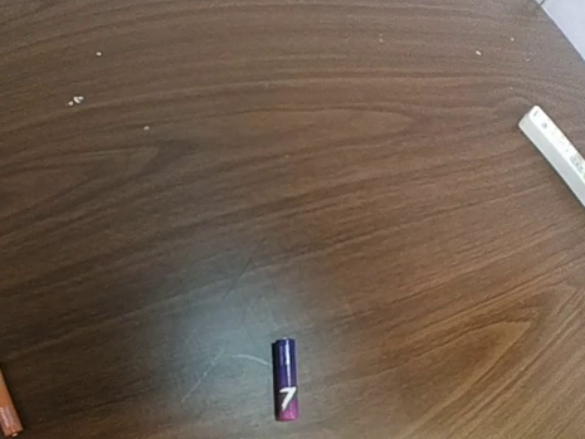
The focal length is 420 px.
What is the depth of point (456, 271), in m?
0.276
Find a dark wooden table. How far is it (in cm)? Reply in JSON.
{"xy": [228, 154], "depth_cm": 26.3}
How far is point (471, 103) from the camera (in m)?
0.346
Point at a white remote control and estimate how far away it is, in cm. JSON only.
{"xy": [568, 167], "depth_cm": 33.8}
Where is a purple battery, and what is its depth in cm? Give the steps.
Position in the image: (284, 380)
Edges: (283, 338), (286, 420)
Span in the image = √((286 - 283)² + (420 - 338)²) = 82 px
Actual span ≈ 4.4 cm
Distance = focal length · actual span / span in the image = 420 · 4.4 / 82 = 22.5 cm
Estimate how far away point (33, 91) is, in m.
0.247
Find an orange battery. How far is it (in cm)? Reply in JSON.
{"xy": [0, 394], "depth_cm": 18.0}
